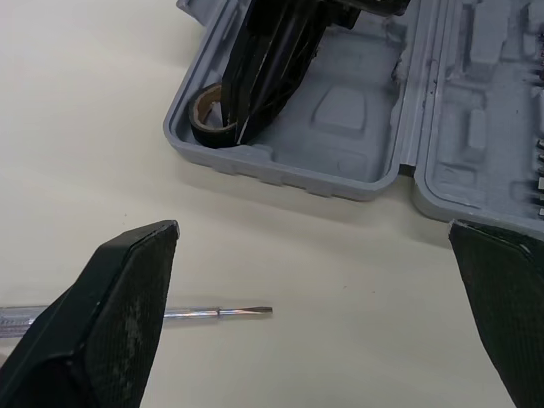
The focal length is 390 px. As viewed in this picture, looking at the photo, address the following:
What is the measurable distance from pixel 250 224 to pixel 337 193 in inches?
1.81

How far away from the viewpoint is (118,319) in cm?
6.6

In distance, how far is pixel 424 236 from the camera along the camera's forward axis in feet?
0.629

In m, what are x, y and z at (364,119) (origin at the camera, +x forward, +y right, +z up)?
(0.213, 0.051, 0.046)

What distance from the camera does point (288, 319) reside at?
180mm

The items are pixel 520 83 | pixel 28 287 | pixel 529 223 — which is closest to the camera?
pixel 529 223

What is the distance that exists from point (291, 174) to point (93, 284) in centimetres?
12.9

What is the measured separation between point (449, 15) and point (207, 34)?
0.463 ft

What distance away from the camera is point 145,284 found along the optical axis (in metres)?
0.079

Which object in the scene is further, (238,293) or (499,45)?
(499,45)

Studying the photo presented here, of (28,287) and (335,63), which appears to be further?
(335,63)

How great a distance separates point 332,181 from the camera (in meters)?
0.182

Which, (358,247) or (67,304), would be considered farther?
(358,247)

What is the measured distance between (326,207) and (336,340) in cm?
6.4

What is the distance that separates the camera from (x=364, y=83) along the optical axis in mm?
225

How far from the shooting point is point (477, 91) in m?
0.219

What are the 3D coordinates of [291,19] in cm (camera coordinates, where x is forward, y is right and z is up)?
(17.3, 0.9, 8.3)

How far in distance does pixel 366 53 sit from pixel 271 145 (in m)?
0.087

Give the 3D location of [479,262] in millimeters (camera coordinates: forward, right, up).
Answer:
(86, 46, -13)

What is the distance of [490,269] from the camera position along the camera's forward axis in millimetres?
82

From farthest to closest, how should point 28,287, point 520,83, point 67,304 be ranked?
point 520,83 → point 28,287 → point 67,304

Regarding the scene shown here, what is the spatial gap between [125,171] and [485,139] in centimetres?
19.1

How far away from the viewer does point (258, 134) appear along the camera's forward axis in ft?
0.697
